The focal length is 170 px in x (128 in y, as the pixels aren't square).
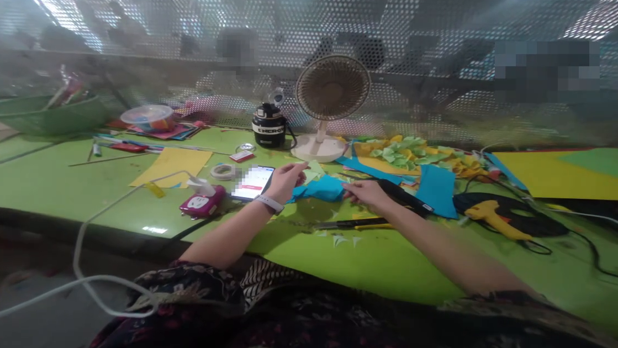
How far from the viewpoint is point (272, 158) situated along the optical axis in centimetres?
58.0

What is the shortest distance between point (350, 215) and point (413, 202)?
6.03 inches

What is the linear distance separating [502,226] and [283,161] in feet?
1.857

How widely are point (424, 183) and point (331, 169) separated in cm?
25.9

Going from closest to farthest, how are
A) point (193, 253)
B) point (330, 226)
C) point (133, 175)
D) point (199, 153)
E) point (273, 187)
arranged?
1. point (193, 253)
2. point (273, 187)
3. point (330, 226)
4. point (133, 175)
5. point (199, 153)

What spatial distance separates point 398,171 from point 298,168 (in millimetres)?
368

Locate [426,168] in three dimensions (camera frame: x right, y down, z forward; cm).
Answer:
(34.1, -2.0, 53.7)

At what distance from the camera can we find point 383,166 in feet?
1.897

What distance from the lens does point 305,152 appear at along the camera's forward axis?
57.2 centimetres

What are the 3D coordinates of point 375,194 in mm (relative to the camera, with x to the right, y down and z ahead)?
(134, 56, 356)

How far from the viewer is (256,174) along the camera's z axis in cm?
48.7

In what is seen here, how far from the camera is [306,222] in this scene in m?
0.368

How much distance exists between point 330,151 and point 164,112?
0.644m

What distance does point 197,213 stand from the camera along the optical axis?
1.123ft

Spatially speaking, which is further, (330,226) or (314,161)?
(314,161)

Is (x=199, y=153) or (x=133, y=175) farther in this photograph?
(x=199, y=153)

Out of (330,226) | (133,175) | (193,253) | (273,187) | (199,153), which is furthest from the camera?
(199,153)

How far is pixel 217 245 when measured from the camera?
25.0 cm

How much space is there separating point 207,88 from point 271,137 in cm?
95.7

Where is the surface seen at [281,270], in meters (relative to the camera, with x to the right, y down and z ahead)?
(-0.074, 0.350, 0.444)

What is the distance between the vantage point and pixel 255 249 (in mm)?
303

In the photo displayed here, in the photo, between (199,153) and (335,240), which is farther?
(199,153)

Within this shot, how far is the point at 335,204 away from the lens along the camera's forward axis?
16.74 inches
